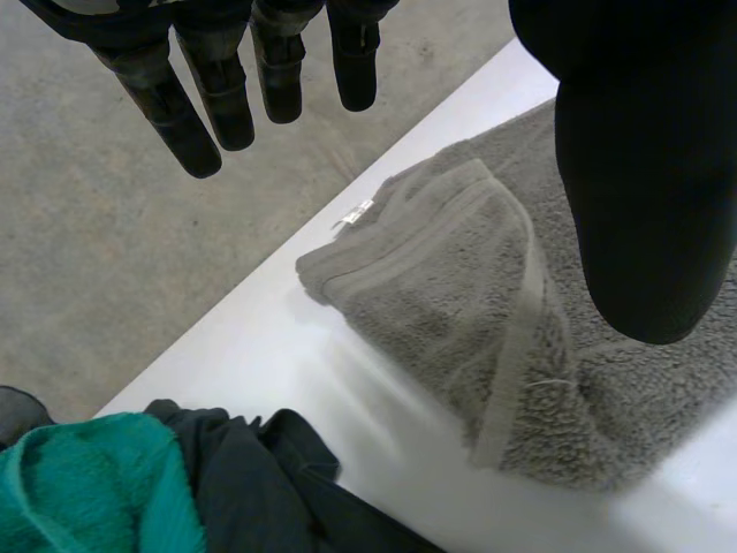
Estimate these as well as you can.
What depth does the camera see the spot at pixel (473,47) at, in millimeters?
Approx. 708 mm
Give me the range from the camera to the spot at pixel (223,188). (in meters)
Approx. 0.600 m
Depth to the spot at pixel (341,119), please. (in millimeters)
Approx. 646 mm
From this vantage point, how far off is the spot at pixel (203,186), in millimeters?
Approx. 589 mm
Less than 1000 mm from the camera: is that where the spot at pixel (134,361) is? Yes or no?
Yes
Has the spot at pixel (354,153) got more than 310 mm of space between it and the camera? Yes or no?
Yes
